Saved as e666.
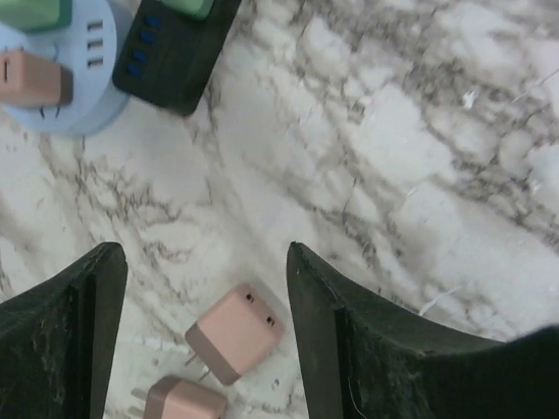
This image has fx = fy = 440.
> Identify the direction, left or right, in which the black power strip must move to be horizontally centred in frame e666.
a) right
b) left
a
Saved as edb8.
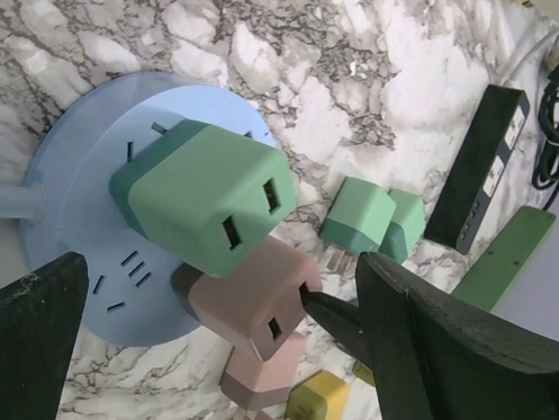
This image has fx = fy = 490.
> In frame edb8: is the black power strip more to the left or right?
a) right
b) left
a
